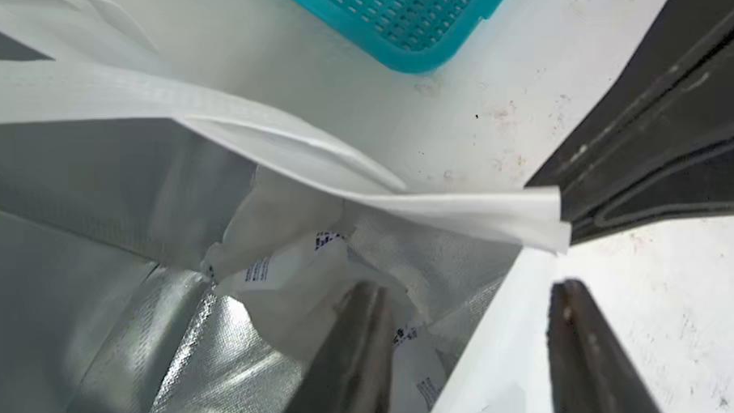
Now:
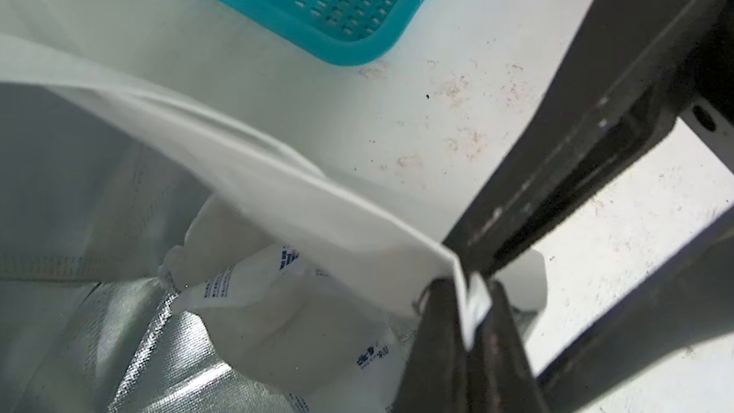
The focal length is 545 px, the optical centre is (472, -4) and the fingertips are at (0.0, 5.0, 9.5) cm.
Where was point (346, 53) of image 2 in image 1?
[407, 60]
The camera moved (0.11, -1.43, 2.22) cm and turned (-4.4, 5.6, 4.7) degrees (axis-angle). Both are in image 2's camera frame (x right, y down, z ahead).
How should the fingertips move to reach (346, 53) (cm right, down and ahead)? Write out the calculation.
Match in image 1: (407, 60)
Lens distortion: small
With the camera's turn undone = (407, 60) rotated by (4.4, -5.6, -4.7) degrees = (357, 26)
Disparity in y = 26 - 53 = -27 px
Pixels from centre = 26 - (-4) = 30 px
Depth = (focal length * move down - pixels from centre * move ahead) / disparity = (545 * (-1.43) - 30 * 2.22) / (-27) = (-779.35 - 66.6) / (-27) = -845.95 / (-27) = 31.3 cm
Right of the camera ≈ -7.2 cm
Down from the camera ≈ 3.0 cm
Offset = (right, down, depth) - fingertips = (-7.2, 3.0, 31.3) - (0.0, 5.0, 9.5) = (-7.2, -2.0, 21.8) cm
Is that point where the fingertips would close? no
